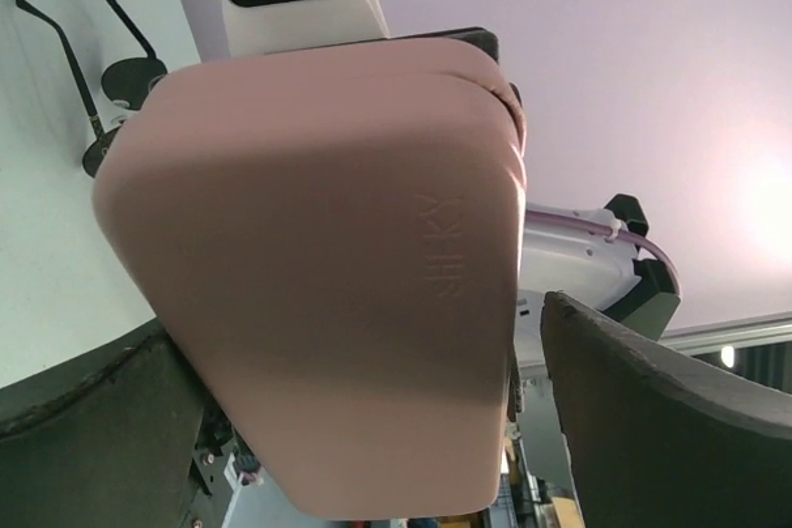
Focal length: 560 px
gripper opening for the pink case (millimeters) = 67
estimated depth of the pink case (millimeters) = 84
